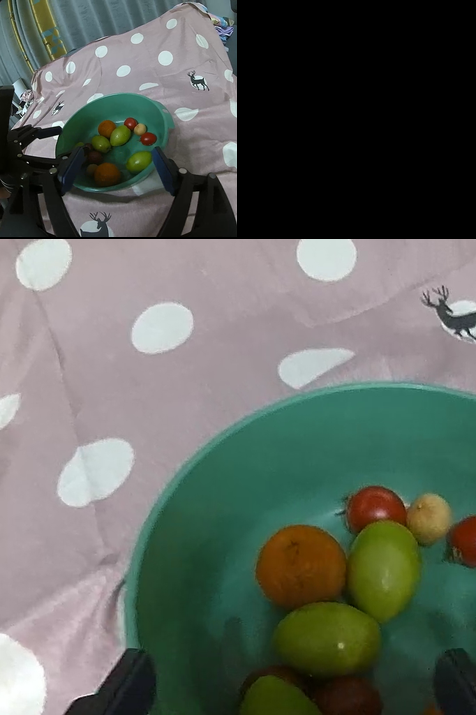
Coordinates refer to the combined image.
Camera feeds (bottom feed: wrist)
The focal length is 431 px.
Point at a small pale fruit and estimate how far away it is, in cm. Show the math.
Position in the image: (429, 516)
Opposite edges: (416, 499), (443, 538)
Apparent size = √((443 - 416)² + (538 - 499)²) = 47 px
Real size ≈ 2.6 cm
Depth = focal length × real size / apparent size = 431 × 2.6 / 47 = 23.8 cm
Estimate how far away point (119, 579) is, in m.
0.20
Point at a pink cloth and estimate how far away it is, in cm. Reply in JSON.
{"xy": [161, 270], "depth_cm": 39.8}
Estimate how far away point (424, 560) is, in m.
0.23
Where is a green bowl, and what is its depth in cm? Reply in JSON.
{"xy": [231, 480], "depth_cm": 20.2}
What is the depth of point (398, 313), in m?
0.41
